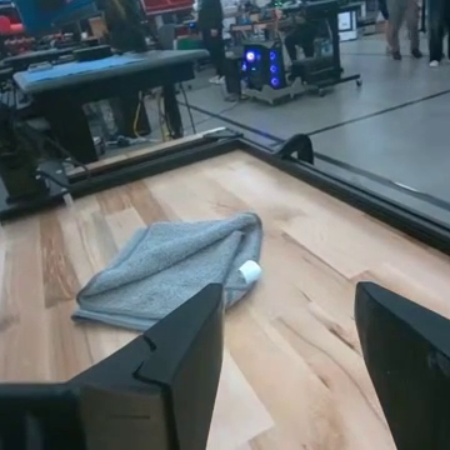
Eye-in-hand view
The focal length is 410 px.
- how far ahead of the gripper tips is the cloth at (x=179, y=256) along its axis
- Still 28.9 cm.
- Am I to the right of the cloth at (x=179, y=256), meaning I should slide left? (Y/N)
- Y
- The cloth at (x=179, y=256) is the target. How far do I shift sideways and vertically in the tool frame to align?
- Move 8.6 cm left and 12.2 cm down.
